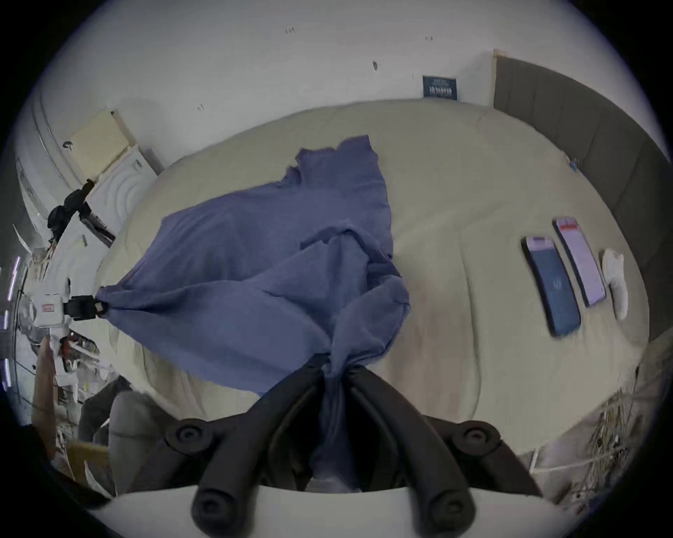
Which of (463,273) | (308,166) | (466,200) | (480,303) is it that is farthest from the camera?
(308,166)

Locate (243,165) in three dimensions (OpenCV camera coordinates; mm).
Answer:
(-273, -305, 491)

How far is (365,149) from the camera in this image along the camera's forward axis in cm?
36.9

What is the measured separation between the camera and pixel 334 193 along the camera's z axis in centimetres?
31.1

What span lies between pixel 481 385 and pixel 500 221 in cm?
23.1

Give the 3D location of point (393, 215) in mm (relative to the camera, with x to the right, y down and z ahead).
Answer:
(81, -77, 272)

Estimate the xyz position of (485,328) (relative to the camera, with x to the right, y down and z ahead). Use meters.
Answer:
(0.162, 0.064, 0.172)

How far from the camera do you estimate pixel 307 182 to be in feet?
1.120

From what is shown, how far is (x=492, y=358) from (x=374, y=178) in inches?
12.34

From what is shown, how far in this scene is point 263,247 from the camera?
0.915 ft

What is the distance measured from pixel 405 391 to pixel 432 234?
193 millimetres

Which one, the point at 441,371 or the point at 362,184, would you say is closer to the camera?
the point at 441,371

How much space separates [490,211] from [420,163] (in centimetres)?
16.2

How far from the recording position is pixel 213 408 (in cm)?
19.2

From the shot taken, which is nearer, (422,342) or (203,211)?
(422,342)

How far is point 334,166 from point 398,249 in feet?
0.711

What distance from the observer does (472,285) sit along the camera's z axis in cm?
19.8

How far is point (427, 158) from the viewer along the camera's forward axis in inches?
13.10

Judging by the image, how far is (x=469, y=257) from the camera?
21.6 cm

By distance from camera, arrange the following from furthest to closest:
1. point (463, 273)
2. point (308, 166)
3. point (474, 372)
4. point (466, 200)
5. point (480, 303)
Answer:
point (308, 166), point (466, 200), point (463, 273), point (480, 303), point (474, 372)

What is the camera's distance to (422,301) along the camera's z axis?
20.5cm

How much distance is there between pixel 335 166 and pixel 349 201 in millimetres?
109

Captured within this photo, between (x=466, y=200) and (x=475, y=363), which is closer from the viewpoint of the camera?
(x=475, y=363)
